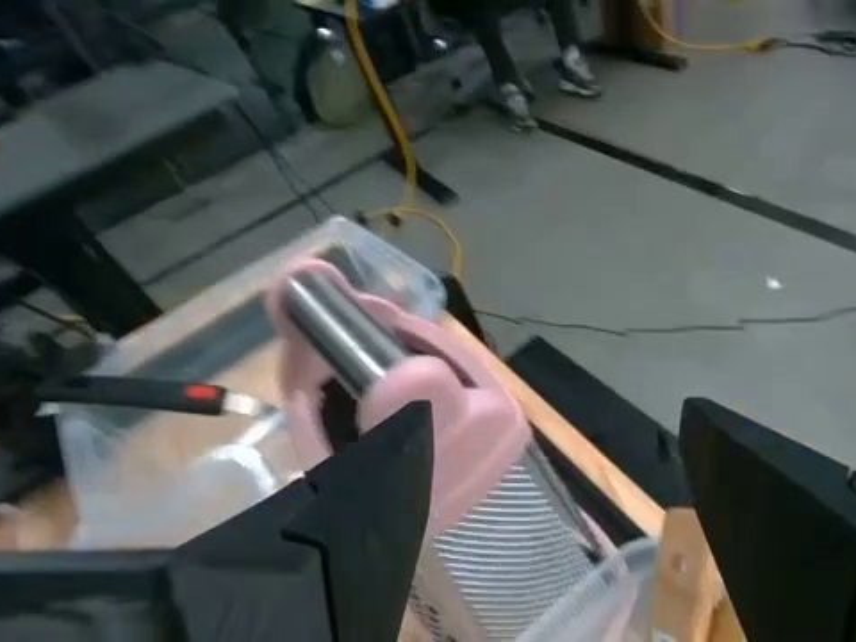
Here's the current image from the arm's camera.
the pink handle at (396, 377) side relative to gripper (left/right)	Left
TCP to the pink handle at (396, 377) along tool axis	70 mm
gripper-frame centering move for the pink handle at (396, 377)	Left by 47 mm / down by 27 mm
